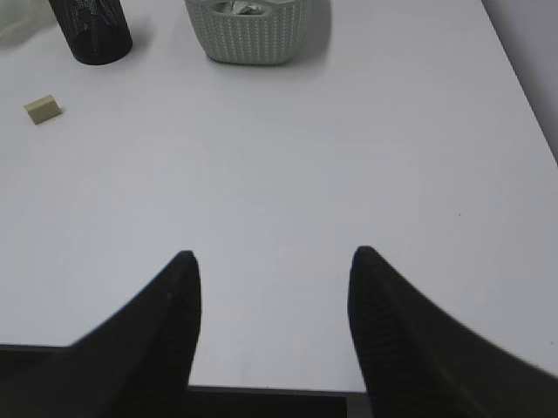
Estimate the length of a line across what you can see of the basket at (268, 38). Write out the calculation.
Physical span ≈ 12.8 cm
Edge pixels: (195, 32), (304, 32)
Apparent span = 304 − 195 = 109 px
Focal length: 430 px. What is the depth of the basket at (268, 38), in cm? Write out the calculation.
Depth = focal length × physical span ÷ apparent span = 430 × 12.8 ÷ 109 = 50.5 cm
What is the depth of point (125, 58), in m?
0.546
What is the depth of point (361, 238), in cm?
37.4
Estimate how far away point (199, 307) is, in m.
0.117
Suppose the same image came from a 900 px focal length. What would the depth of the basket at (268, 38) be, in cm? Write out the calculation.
Depth = focal length × physical span ÷ apparent span = 900 × 12.8 ÷ 109 = 105.7 cm
